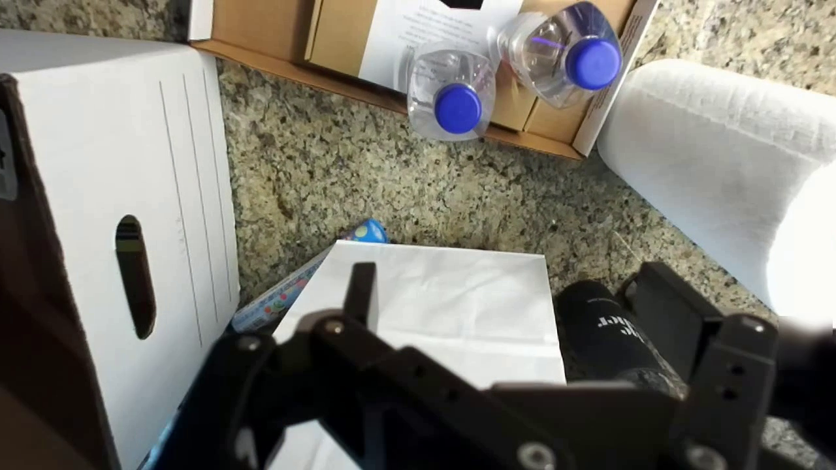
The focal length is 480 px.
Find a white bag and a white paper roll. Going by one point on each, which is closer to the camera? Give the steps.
White bag: pixel (470, 305), depth ≈ 43.2 cm
White paper roll: pixel (705, 162), depth ≈ 33.2 cm
Comparison: 33.2 < 43.2
Answer: white paper roll
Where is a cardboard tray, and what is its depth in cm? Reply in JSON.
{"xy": [261, 59], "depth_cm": 46.4}
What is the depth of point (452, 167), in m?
0.538
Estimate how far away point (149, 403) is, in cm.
39.1
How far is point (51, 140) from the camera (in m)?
0.269
